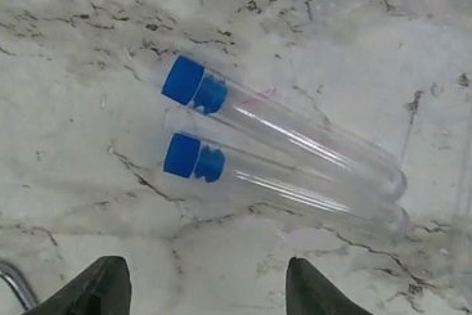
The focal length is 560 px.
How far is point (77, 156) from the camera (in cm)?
17.8
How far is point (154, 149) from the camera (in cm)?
17.9
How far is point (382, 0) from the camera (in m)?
0.162
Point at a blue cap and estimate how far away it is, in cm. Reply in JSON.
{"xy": [193, 86], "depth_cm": 16.1}
